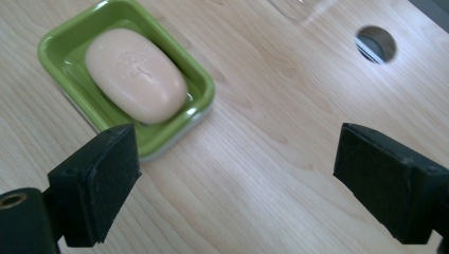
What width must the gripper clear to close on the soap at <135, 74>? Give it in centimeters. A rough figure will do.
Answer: approx. 6 cm
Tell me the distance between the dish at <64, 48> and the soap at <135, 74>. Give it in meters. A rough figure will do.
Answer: approx. 0.07 m
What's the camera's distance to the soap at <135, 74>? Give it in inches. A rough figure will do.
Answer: approx. 7 in
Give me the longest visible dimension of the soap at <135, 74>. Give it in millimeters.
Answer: approx. 89 mm
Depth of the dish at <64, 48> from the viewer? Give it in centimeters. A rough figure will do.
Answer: approx. 19 cm
